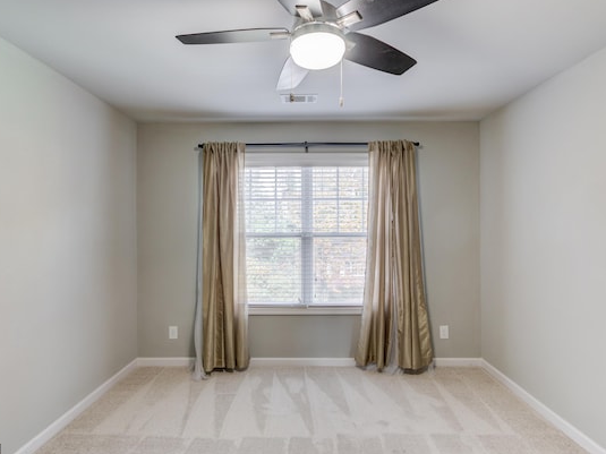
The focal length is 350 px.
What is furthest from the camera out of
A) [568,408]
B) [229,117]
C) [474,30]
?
[229,117]

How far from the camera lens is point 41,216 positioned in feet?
7.03

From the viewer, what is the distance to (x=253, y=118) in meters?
3.26

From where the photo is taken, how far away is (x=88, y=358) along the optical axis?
2601 mm

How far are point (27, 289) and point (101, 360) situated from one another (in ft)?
3.41

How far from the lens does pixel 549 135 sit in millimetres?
2490

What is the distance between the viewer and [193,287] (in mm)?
3371

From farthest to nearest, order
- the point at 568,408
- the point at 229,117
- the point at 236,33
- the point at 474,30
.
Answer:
the point at 229,117 → the point at 568,408 → the point at 474,30 → the point at 236,33

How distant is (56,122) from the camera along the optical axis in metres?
2.26

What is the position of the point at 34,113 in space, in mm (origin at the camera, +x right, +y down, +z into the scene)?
(-1649, -695, 2074)

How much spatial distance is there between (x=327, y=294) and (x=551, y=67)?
2452 millimetres

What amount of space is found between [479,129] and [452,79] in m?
1.16

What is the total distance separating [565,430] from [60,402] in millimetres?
3333

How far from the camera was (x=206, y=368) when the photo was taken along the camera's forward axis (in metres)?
3.12

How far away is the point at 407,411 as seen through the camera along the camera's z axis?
2.56 m

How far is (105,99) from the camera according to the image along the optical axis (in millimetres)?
2748

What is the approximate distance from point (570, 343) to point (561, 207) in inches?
34.9

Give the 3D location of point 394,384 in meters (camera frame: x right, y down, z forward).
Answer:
(0.78, 1.35, 3.00)

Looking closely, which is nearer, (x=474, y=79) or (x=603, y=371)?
(x=603, y=371)

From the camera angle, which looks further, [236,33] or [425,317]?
[425,317]

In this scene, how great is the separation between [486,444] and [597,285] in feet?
3.83

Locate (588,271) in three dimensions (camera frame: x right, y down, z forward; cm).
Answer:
(173, 27, 217)

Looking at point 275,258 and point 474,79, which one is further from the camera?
point 275,258
